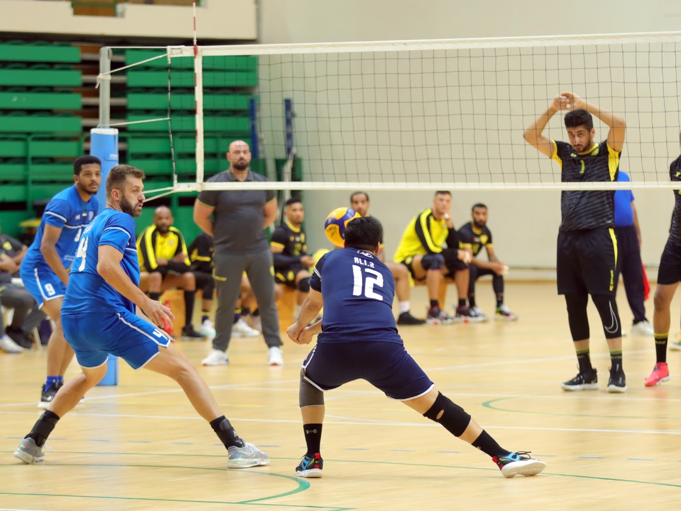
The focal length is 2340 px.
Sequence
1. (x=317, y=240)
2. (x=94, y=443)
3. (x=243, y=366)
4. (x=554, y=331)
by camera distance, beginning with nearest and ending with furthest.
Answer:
1. (x=94, y=443)
2. (x=243, y=366)
3. (x=554, y=331)
4. (x=317, y=240)

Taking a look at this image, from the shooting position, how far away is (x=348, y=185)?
51.8 feet

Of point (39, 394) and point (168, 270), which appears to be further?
point (168, 270)

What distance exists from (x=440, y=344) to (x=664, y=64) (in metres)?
14.7

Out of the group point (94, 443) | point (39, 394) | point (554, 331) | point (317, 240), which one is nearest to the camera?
point (94, 443)

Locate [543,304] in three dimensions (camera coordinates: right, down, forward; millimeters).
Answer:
(2812, 675, 32347)

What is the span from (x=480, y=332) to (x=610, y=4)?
46.0 feet

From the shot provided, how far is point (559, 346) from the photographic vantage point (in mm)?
22073

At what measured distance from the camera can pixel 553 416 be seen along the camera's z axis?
537 inches

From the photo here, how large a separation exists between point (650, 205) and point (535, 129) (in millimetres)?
23373

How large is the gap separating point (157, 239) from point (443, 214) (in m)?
3.60

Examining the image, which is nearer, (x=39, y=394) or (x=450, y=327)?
(x=39, y=394)

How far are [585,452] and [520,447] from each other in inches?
19.3

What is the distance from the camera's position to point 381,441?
12.3m

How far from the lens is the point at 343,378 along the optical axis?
10054mm

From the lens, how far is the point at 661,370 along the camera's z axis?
1618 cm

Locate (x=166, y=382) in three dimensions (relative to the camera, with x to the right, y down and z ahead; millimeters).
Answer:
(-1355, 984, 18169)

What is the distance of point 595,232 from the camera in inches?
597

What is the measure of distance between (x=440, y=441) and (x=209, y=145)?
30037 mm

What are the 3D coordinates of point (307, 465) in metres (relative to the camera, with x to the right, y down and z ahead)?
(-0.14, 0.91, 10.16)

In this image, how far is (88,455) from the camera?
11676mm

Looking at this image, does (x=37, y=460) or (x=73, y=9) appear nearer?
(x=37, y=460)

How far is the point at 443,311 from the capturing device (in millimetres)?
28909
